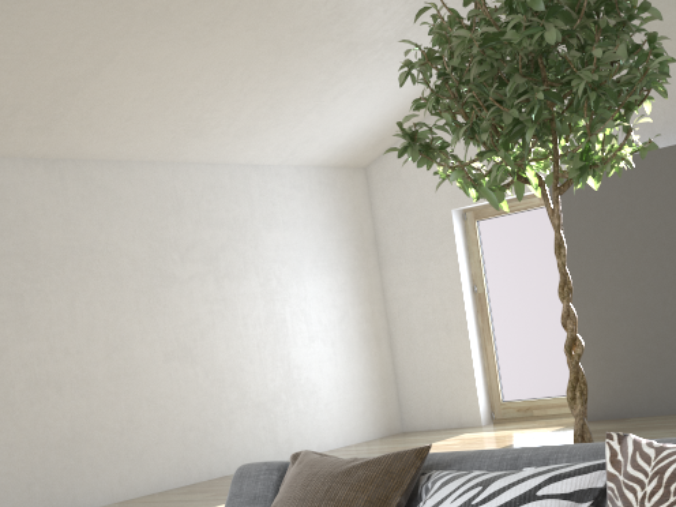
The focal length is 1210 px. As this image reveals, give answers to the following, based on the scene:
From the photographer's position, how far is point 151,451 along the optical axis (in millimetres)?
9896

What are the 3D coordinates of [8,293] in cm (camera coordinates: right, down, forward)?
(-248, 31, 912)

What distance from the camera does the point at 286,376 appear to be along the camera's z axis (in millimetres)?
11259

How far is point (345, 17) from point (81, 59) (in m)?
2.19

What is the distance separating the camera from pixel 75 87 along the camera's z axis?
887 cm

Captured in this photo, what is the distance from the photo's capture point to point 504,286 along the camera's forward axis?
1187cm

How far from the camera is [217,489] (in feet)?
30.9

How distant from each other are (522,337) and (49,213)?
475 centimetres

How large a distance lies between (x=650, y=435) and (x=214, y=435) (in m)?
3.75

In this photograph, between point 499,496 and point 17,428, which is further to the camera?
point 17,428

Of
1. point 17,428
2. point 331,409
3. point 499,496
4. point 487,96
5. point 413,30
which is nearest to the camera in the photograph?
point 499,496

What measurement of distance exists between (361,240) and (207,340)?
8.12ft

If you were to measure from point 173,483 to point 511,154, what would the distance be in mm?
7378

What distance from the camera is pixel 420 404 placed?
12.3 m

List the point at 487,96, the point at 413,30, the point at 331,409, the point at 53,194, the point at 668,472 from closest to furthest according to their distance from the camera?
the point at 668,472
the point at 487,96
the point at 53,194
the point at 413,30
the point at 331,409

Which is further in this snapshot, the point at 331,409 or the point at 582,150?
the point at 331,409

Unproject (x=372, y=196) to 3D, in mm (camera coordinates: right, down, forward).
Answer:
(359, -576, 12623)

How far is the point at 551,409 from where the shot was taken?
37.8 ft

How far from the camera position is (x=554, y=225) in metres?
3.35

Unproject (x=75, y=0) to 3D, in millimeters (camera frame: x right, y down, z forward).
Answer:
(-1679, -1607, 7933)

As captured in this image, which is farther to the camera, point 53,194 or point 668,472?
point 53,194

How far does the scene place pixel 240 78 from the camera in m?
9.79

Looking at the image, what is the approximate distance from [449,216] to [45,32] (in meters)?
5.06
